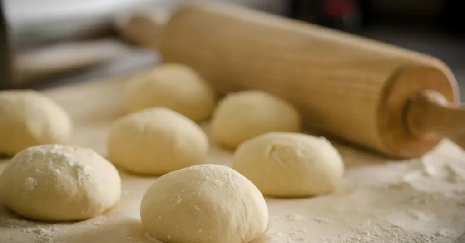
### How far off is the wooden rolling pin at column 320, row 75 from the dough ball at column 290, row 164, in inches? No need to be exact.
5 inches.

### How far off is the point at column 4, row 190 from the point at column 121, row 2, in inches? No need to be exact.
14 inches.

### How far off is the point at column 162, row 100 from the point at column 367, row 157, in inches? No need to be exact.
7 inches.

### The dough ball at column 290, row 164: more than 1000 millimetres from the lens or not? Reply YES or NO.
NO.

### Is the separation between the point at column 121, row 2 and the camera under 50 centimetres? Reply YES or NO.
NO.

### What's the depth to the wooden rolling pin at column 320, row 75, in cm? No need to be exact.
70 centimetres.

